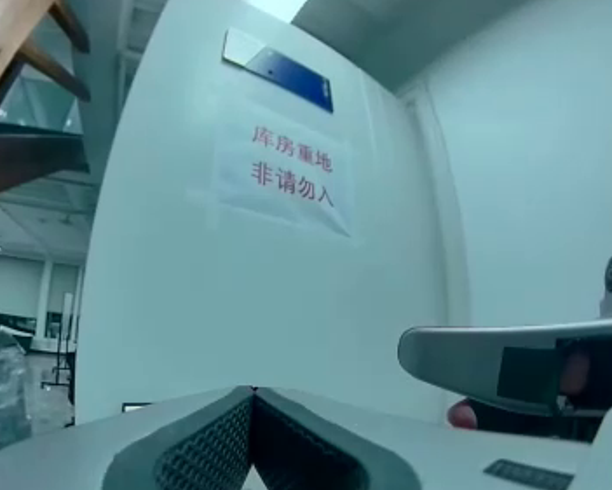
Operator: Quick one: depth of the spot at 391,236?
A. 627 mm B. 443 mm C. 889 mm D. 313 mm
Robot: A
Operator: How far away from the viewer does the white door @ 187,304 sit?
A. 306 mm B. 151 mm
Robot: A
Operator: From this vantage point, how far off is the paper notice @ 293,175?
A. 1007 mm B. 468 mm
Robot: B
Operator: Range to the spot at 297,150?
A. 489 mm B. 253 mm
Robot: A
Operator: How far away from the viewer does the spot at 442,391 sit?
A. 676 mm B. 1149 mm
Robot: A
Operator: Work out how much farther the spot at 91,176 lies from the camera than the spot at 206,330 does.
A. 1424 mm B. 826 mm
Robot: A
